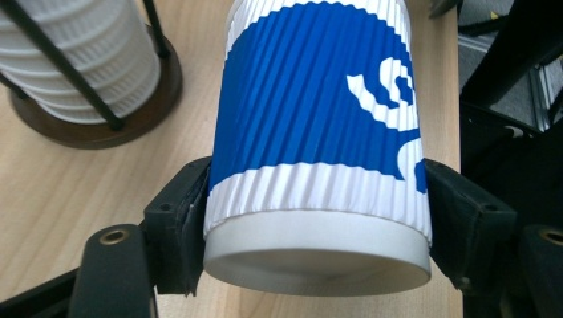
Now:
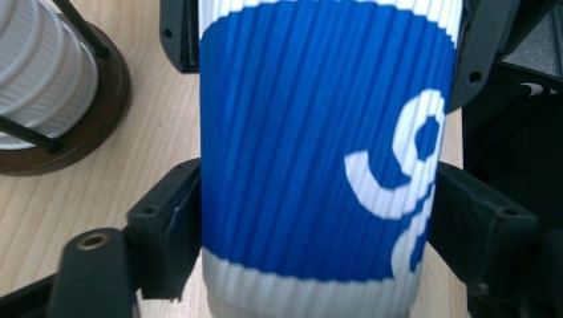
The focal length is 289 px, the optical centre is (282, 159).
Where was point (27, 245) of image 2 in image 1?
[80, 209]
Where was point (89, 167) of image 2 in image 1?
[141, 148]
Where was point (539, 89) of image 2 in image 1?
[520, 133]
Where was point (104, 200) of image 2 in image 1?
[151, 177]
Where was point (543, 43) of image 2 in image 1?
[522, 102]
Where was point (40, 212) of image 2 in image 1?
[94, 181]
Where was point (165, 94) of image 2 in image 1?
[211, 95]
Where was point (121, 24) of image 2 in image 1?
[178, 33]
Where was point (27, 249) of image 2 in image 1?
[79, 212]
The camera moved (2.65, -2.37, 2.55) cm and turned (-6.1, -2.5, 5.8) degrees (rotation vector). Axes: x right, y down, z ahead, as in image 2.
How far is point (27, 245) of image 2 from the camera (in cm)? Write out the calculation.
Same point in image 1: (80, 209)
Lens distortion: small
With the camera's turn undone = (80, 209) rotated by (6.1, 2.5, -5.8) degrees = (105, 195)
Parallax in x = 105 - 27 = 78 px
Pixels from centre = 105 - 282 = -177 px
Depth = (focal length * move right - pixels from centre * move ahead) / parallax = (289 * 2.65 - (-177) * 2.55) / 78 = (765.85 - (-451.35)) / 78 = 1217.2 / 78 = 15.6 cm
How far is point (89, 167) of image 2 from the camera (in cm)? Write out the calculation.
Same point in image 1: (141, 148)
Lens distortion: small
With the camera's turn undone = (141, 148) rotated by (6.1, 2.5, -5.8) degrees = (153, 131)
Parallax in x = 153 - 89 = 64 px
Pixels from centre = 153 - 282 = -129 px
Depth = (focal length * move right - pixels from centre * move ahead) / parallax = (289 * 2.65 - (-129) * 2.55) / 64 = (765.85 - (-328.95)) / 64 = 1094.8 / 64 = 17.1 cm
